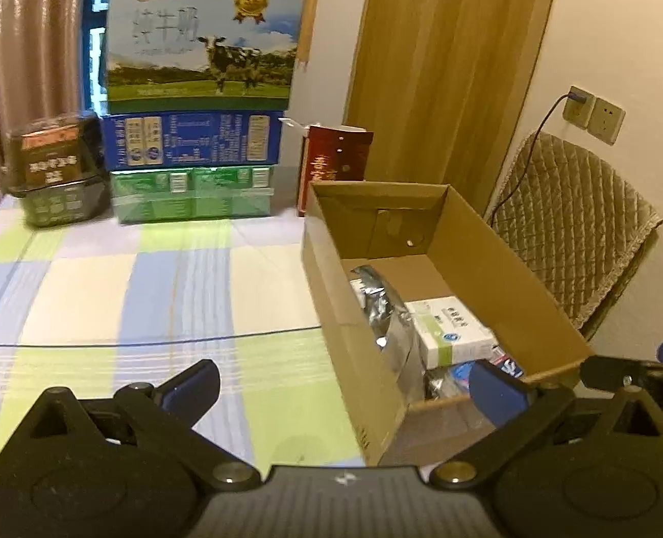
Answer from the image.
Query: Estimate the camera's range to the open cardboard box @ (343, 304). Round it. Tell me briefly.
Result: I'd estimate 0.35 metres.
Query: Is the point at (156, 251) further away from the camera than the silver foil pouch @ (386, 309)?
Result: yes
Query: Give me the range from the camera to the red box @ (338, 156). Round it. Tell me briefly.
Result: The camera is 0.57 metres from the red box @ (338, 156).
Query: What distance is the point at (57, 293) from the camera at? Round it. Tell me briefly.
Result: Maybe 0.43 metres.
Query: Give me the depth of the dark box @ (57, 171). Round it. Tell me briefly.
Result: Roughly 0.47 metres from the viewpoint.
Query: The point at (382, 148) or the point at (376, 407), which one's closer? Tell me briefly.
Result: The point at (376, 407) is the nearer one.
